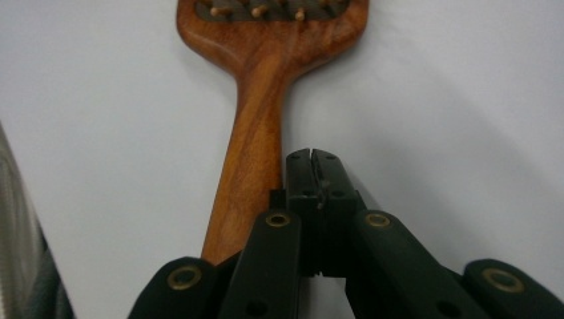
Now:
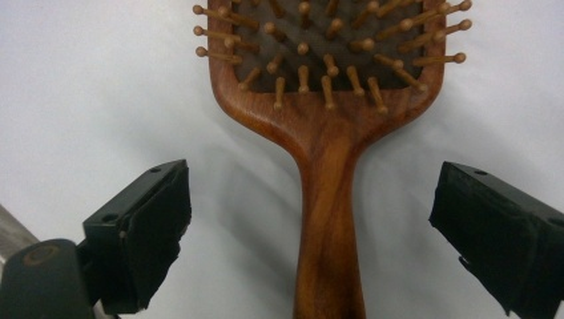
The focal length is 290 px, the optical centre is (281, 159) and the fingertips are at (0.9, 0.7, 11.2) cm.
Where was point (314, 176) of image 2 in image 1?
[246, 84]
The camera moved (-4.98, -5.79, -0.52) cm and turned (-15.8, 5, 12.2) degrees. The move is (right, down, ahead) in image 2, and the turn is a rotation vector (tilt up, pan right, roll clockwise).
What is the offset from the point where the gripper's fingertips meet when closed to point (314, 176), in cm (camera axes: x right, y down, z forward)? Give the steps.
Match in image 1: (246, 84)
Lens distortion: small
Corrected for the turn = (246, 84) rotated by (15.8, -5, -12.2) degrees = (188, 2)
Parallax in y = 2 − 176 = -174 px
Pixels from centre = 2 − 159 = -157 px
Depth = (focal length × move down − pixels from centre × move ahead) ÷ parallax = (290 × (-5.79) − (-157) × (-0.52)) ÷ (-174) = (-1679.1 − 81.64) ÷ (-174) = -1760.74 ÷ (-174) = 10.1 cm
Right of the camera = (x − centre x) × depth ÷ focal length = (314 − 281) × 10.1 ÷ 290 = 1.1 cm
Down from the camera = (y − centre y) × depth ÷ focal length = (176 − 159) × 10.1 ÷ 290 = 0.6 cm
From the fingertips = (right, down, depth) − fingertips = (1.1, 0.6, 10.1) − (0.9, 0.7, 11.2) = (0.2, -0.1, -1.1) cm
Between the fingers? yes
